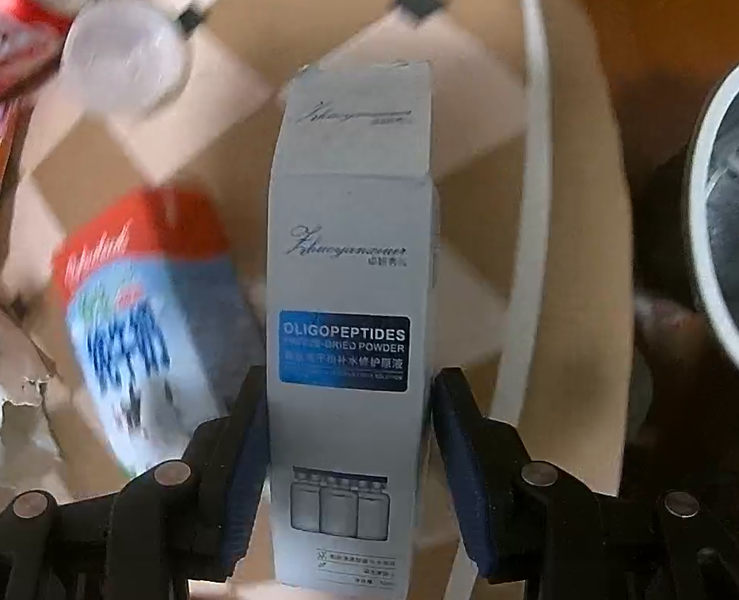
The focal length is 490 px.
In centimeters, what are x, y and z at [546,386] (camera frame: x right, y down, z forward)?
(5.1, 2.6, 13.4)

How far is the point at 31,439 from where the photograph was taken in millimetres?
169

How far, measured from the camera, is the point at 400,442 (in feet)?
0.334

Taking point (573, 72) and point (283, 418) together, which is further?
point (573, 72)

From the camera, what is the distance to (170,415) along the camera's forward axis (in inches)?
4.63

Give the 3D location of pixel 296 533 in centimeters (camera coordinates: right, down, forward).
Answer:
(-1.7, 5.8, 10.9)

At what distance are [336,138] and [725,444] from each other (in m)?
0.637

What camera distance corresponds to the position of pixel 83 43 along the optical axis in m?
0.136

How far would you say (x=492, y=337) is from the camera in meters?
0.131

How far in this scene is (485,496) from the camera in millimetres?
75

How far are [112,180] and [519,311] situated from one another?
14.5 cm

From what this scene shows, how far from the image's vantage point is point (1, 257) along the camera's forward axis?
18.1cm

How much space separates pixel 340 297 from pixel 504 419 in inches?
2.56

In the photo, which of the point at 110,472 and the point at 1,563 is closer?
the point at 1,563

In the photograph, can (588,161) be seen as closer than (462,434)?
No

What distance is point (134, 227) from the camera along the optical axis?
0.386 feet

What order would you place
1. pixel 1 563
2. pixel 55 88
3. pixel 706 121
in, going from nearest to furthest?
pixel 1 563 < pixel 55 88 < pixel 706 121

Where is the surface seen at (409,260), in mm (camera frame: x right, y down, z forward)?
(8, -8, 97)

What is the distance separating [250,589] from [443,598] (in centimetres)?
7.3

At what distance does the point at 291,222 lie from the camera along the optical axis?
0.103 meters

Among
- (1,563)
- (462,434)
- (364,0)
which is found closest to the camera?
(1,563)

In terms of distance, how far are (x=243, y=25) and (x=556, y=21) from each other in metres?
0.100

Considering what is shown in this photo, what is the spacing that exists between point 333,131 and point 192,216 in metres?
0.056
